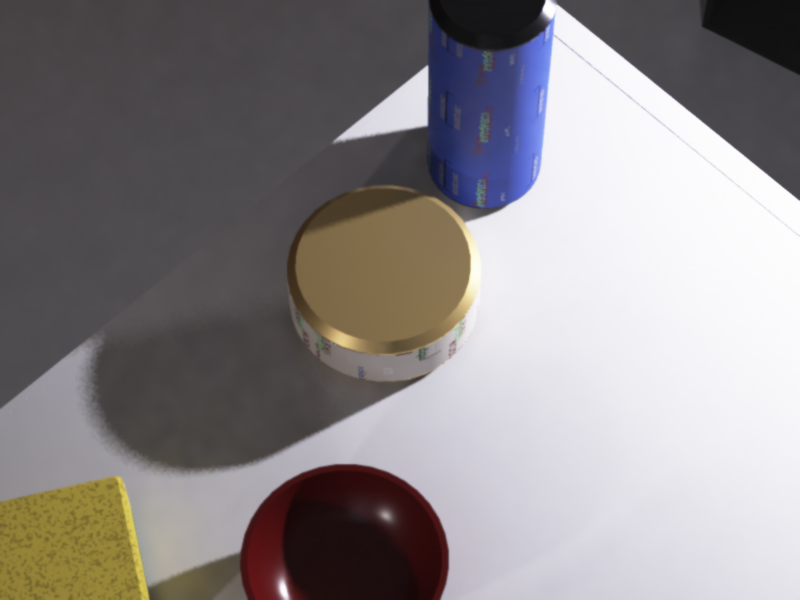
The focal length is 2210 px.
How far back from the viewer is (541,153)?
1.005 metres

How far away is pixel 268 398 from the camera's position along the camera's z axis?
3.182 ft

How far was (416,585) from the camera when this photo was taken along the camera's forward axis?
3.010ft

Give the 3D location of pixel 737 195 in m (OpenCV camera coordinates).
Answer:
(0.156, -0.048, 1.019)

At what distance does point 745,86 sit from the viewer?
8.999 feet

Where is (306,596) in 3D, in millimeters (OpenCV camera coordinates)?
(-39, 124, 921)

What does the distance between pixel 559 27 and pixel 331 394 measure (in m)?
0.224

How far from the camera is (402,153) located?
1031 mm

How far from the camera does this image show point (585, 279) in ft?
3.274

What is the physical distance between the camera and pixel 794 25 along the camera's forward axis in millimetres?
2777

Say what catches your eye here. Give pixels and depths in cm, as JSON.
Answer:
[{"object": "can", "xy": [487, 97], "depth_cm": 93.1}]

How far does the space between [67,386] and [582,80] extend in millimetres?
284

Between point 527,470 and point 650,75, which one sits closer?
point 527,470

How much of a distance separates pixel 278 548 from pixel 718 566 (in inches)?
7.31

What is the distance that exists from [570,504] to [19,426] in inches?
9.54

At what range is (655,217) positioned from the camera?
101.3 centimetres

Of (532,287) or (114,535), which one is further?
(532,287)

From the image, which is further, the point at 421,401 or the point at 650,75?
the point at 650,75
